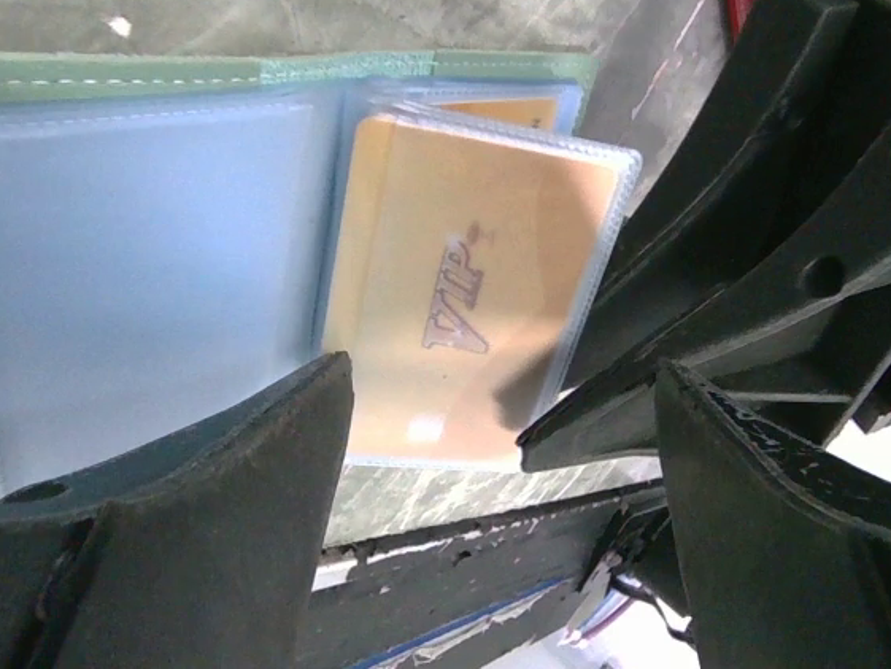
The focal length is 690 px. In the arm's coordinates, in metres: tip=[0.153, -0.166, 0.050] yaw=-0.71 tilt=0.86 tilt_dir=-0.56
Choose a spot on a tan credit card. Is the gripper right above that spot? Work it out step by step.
Tan credit card: at (467, 282)
Where the gripper would land: (449, 335)
Offset right in the picture ≈ 0.007 m
Offset up in the picture ≈ 0.014 m
Picture right, in the arm's axes = (cos(yaw), sin(yaw)) = (cos(-0.71), sin(-0.71)) = (0.758, -0.652)
Picture up, in the arm's axes = (-sin(yaw), cos(yaw)) = (0.652, 0.758)
Move = offset right * picture right + offset up * picture up = 0.007 * (0.758, -0.652) + 0.014 * (0.652, 0.758) = (0.014, 0.006) m
New position = tip + move = (0.153, -0.166) + (0.014, 0.006) = (0.167, -0.160) m
Distance to move = sqrt(0.014^2 + 0.006^2) = 0.015 m
Lined up (within 0.02 m)? 0.015 < 0.02, so yes
